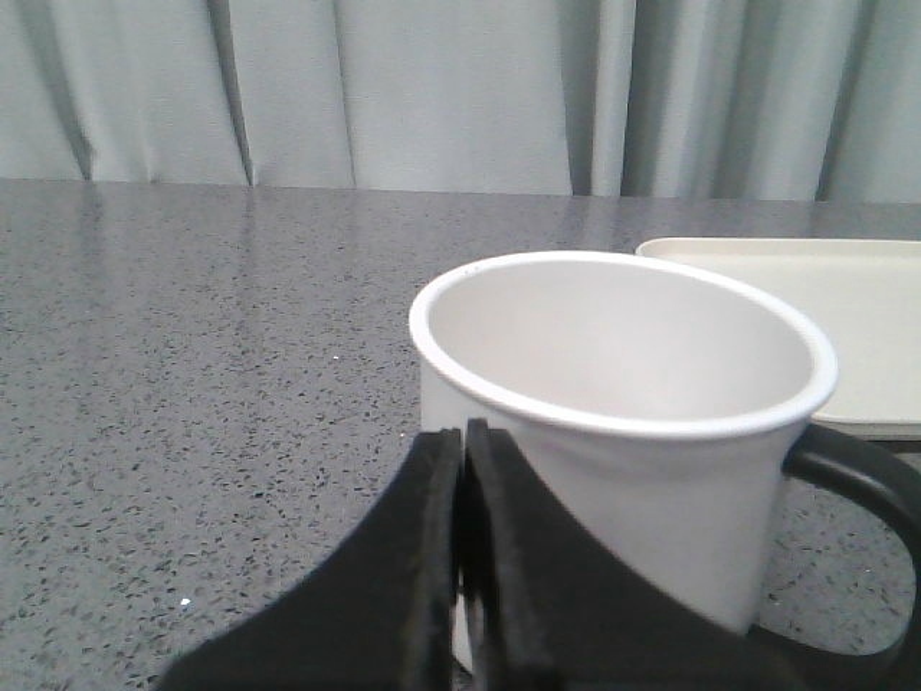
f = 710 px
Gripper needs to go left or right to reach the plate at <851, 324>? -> right
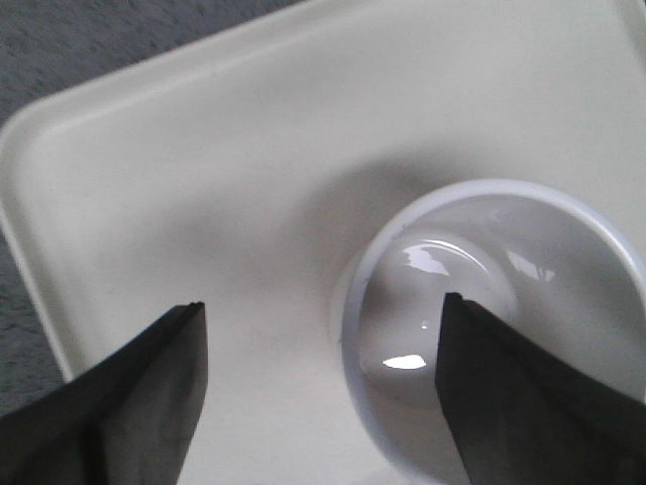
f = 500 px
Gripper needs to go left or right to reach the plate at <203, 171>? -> left
